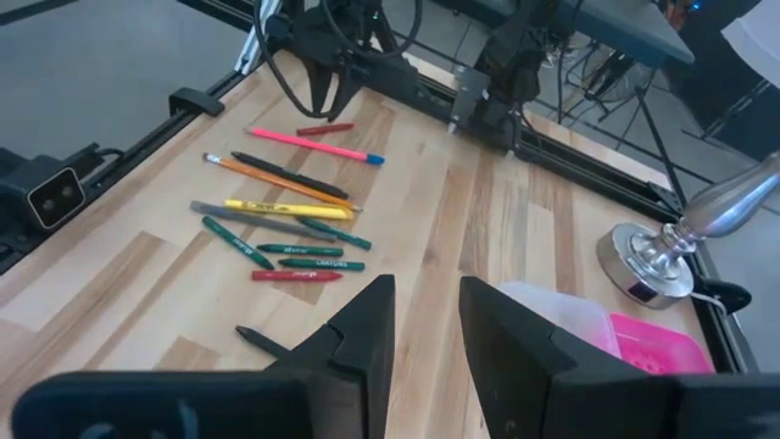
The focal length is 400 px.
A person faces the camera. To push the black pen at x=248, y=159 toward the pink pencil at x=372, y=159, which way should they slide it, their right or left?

left

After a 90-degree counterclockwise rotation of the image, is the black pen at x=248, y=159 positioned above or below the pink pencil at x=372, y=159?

below

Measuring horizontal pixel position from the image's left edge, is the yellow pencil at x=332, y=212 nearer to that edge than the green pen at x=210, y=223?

no

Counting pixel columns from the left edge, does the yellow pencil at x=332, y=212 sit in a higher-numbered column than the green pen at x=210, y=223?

yes

